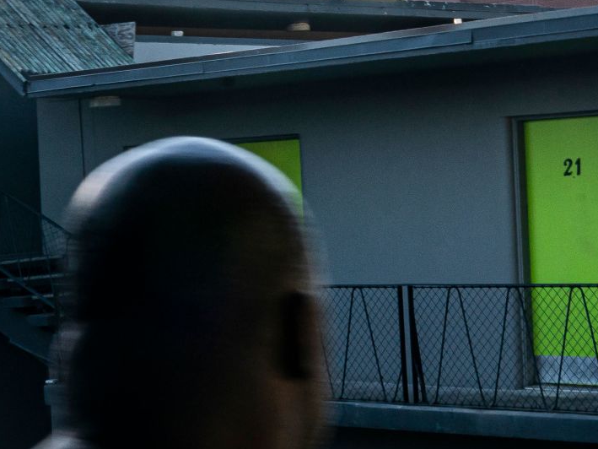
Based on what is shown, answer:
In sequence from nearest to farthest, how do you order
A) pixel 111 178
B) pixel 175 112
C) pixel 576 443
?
pixel 111 178 < pixel 576 443 < pixel 175 112

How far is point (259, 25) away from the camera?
26802mm

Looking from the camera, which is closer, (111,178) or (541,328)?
(111,178)

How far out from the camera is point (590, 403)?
15.5 m

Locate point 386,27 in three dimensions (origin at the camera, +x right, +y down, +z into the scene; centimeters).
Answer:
(166, -376, 2950)

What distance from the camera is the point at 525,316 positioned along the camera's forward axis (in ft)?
53.7

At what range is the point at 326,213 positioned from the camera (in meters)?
17.8

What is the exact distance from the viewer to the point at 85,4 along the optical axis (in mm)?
23106

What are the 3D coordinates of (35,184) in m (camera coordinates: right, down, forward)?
(-4.12, -0.63, 23.77)

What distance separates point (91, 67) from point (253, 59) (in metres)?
3.85

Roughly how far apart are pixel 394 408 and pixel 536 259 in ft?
7.22

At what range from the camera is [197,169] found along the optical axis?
3.54 feet

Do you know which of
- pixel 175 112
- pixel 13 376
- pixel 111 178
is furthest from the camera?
pixel 13 376

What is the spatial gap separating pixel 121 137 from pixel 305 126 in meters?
3.03

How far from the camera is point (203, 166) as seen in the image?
1.08 meters

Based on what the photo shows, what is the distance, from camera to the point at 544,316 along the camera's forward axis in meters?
16.4

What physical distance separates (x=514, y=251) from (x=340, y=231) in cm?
229

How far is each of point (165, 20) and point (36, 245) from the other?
4.92 meters

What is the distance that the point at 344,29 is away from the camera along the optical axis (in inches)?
1133

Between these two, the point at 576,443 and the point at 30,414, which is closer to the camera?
the point at 576,443

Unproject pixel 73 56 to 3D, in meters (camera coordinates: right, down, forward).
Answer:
(-2.94, -2.19, 19.92)

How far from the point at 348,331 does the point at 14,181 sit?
7.94m

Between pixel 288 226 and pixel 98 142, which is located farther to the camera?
pixel 98 142
